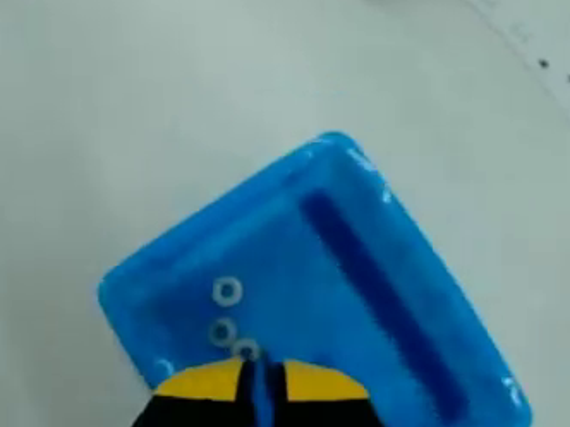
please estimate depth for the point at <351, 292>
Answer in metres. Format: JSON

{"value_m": 0.185}

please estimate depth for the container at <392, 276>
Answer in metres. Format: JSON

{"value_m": 0.178}

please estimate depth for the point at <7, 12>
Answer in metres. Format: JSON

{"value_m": 0.237}

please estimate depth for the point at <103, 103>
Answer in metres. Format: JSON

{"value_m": 0.212}

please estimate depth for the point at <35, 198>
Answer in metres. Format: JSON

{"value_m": 0.195}

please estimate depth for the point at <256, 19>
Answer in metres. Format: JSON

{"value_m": 0.230}

